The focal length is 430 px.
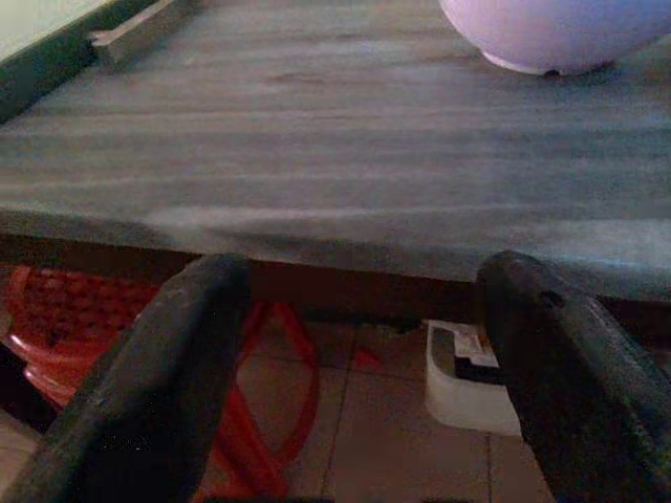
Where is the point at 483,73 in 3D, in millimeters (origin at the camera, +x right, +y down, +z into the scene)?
(75, -92, 219)

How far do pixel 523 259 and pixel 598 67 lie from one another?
0.173 meters

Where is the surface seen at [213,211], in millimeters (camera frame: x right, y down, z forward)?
(-46, -15, 157)

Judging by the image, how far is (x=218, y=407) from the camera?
78 mm

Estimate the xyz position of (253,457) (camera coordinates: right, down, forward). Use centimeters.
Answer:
(-11.6, 28.0, 57.7)

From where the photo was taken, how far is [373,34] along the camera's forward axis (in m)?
0.268

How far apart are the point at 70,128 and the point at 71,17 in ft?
0.343

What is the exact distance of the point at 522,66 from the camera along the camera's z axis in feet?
0.690

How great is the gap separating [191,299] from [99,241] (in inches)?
4.70

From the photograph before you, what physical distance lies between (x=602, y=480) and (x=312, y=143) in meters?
0.155

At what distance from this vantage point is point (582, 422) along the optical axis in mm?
64

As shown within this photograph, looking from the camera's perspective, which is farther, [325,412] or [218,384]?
[325,412]

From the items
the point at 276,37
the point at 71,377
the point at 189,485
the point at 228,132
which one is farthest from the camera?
the point at 71,377

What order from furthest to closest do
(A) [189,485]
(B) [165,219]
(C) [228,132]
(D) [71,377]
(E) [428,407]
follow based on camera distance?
(E) [428,407] → (D) [71,377] → (C) [228,132] → (B) [165,219] → (A) [189,485]

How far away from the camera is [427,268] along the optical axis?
14.3cm

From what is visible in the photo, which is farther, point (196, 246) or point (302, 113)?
point (302, 113)

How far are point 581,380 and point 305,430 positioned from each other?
2.454 feet

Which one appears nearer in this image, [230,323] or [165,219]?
[230,323]

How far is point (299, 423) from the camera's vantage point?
765 mm

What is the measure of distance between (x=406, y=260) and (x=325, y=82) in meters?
0.126

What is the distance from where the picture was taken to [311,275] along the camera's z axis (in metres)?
0.156

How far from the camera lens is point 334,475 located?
767 mm

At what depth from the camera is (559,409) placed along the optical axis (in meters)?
0.070
